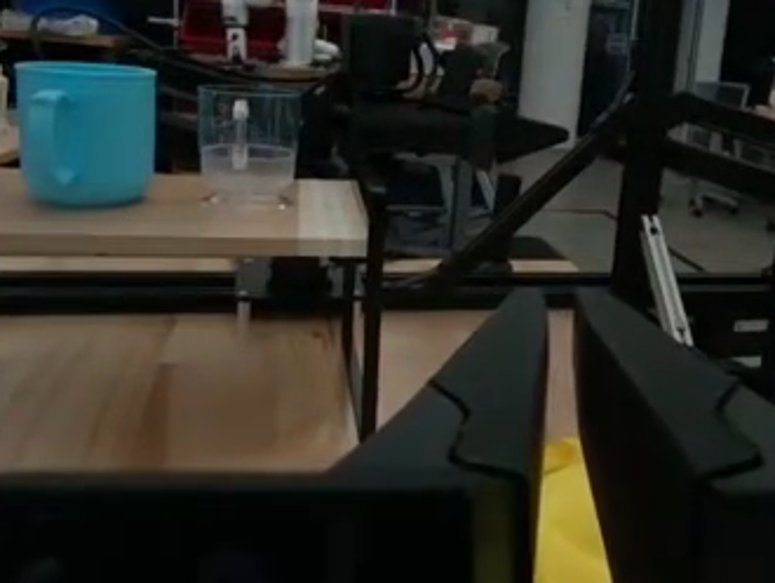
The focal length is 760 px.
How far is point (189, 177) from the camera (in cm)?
62.8
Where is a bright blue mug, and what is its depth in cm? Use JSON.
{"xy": [83, 99], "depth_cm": 48.2}
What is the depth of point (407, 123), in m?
0.71
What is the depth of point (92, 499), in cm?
3.5
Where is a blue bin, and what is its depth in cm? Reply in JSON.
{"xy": [36, 1], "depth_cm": 374.1}
